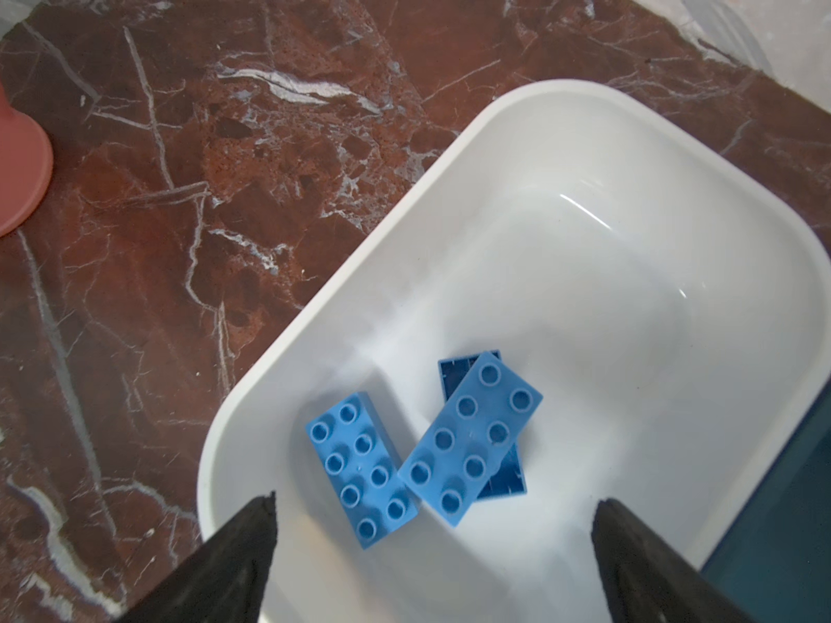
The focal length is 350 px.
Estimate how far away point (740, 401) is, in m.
0.144
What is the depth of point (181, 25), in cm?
26.3
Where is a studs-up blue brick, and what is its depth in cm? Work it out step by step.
Location: (347, 433)
Edges: (331, 484), (397, 453)
Size in the image = √((397 - 331)² + (484 - 453)²) = 73 px
True size ≈ 3.4 cm
Distance from the camera = focal length · true size / size in the image = 350 · 3.4 / 73 = 16.3 cm
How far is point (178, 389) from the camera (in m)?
0.210
